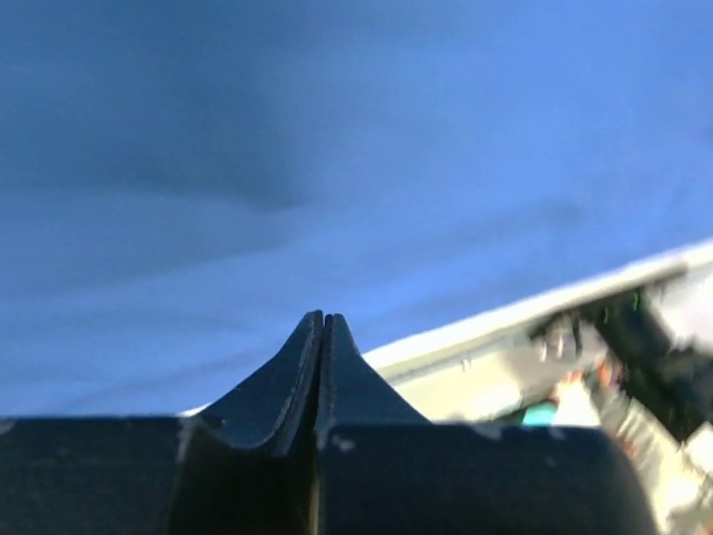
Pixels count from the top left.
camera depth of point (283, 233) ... 18.2cm.
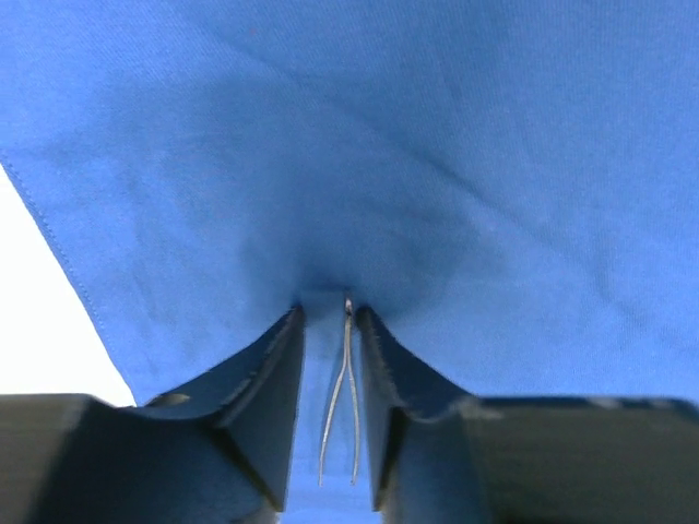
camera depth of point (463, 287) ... 13.5cm.
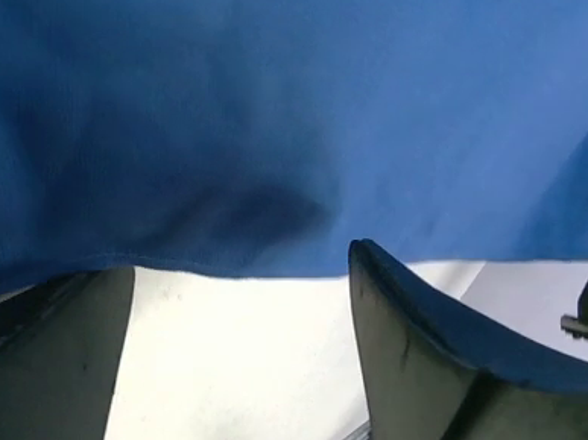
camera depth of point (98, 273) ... 11.7cm.
